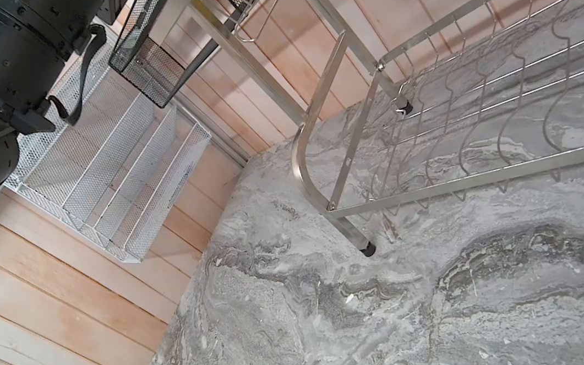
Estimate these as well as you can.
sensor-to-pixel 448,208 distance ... 17 in
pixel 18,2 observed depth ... 9 in
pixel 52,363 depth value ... 27 in
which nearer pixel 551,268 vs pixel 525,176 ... pixel 551,268
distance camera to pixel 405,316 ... 15 in
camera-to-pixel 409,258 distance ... 17 in
